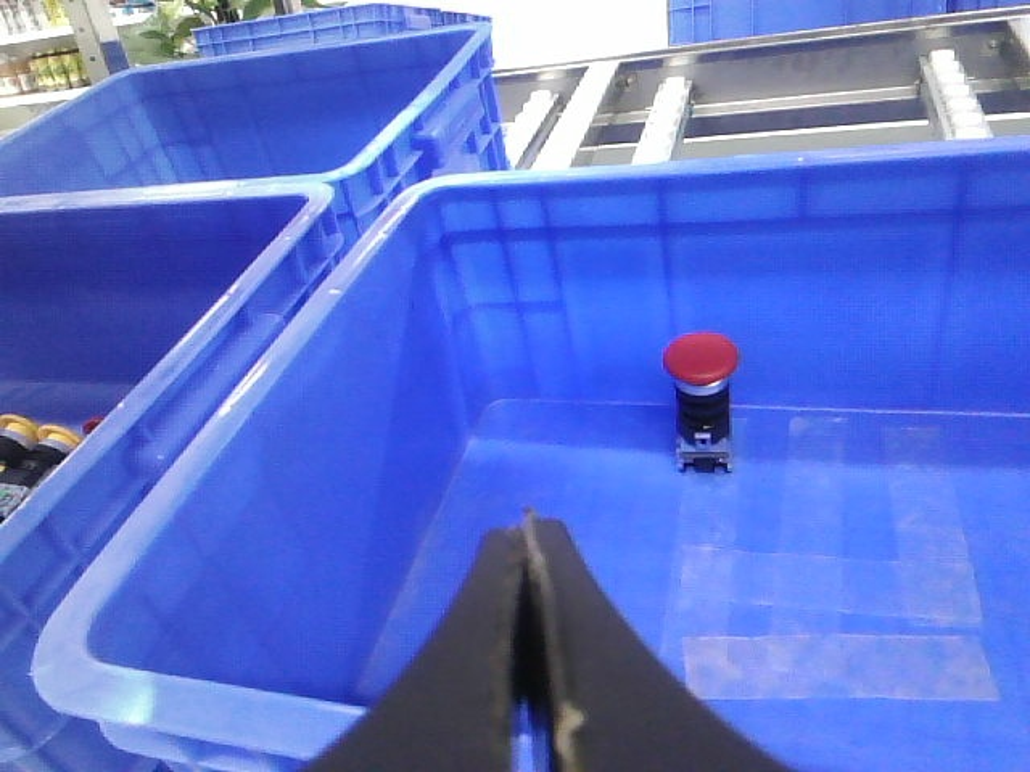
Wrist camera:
1. pos of the red button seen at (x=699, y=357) relative to cam, x right, y down, z forward, in inches
(4.0, -0.2, 16.6)
